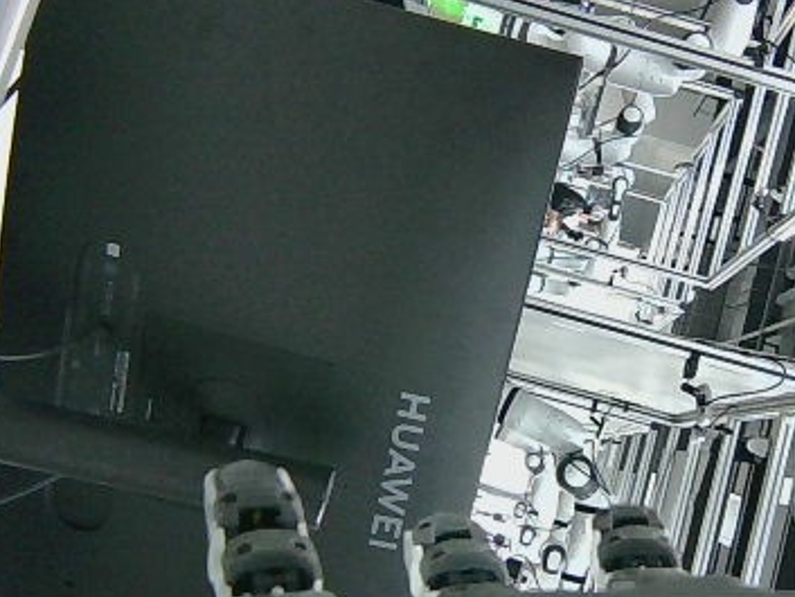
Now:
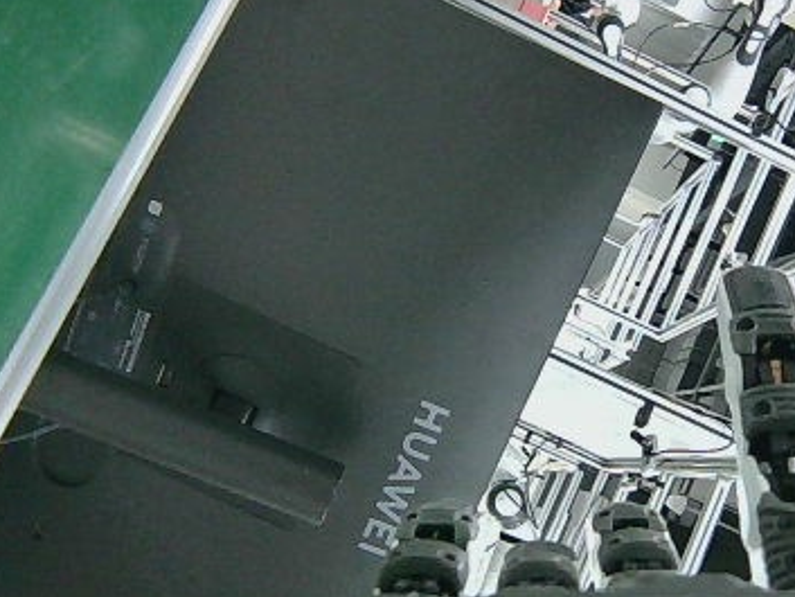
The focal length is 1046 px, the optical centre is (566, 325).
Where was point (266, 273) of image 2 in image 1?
[229, 295]
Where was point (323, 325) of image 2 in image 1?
[293, 336]
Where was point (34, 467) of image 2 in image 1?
[50, 516]
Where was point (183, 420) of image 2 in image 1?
[165, 451]
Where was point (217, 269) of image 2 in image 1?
[181, 298]
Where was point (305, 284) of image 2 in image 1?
[268, 299]
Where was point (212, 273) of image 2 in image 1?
[178, 304]
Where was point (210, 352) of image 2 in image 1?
[191, 380]
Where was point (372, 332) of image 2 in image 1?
[342, 334]
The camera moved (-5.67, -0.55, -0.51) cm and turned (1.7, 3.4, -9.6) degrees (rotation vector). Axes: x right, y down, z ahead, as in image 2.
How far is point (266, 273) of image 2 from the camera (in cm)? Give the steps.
In image 1: (229, 295)
Lens distortion: small
Without the rotation = (229, 295) rotated by (-1.7, -3.4, 9.6) degrees = (167, 263)
Parallax in x = 167 - 266 = -99 px
Pixels from centre = 167 - 566 = -399 px
Depth = (focal length · move right - pixels from centre · move ahead) / parallax = (1046 · (-5.67) - (-399) · (-0.51)) / (-99) = (-5930.82 - 203.49) / (-99) = -6134.31 / (-99) = 62.0 cm
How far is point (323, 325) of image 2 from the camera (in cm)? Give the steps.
In image 1: (293, 336)
Lens distortion: small
Without the rotation = (293, 336) rotated by (-1.7, -3.4, 9.6) degrees = (225, 316)
Parallax in x = 225 - 323 = -98 px
Pixels from centre = 225 - 566 = -341 px
Depth = (focal length · move right - pixels from centre · move ahead) / parallax = (1046 · (-5.67) - (-341) · (-0.51)) / (-98) = (-5930.82 - 173.91) / (-98) = -6104.73 / (-98) = 62.3 cm
